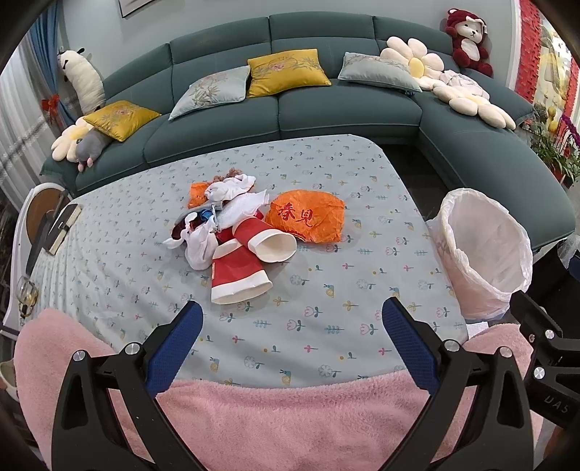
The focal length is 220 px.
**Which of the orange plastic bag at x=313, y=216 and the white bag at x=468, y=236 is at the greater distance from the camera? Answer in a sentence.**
Depth comparison of the orange plastic bag at x=313, y=216 and the white bag at x=468, y=236: the farther is the white bag.

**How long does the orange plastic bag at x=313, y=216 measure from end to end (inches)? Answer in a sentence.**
The physical length of the orange plastic bag at x=313, y=216 comes to roughly 5.0 in.

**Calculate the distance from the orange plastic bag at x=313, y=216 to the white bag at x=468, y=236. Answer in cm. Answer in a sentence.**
The 3D distance between the orange plastic bag at x=313, y=216 and the white bag at x=468, y=236 comes to 41.9 cm.

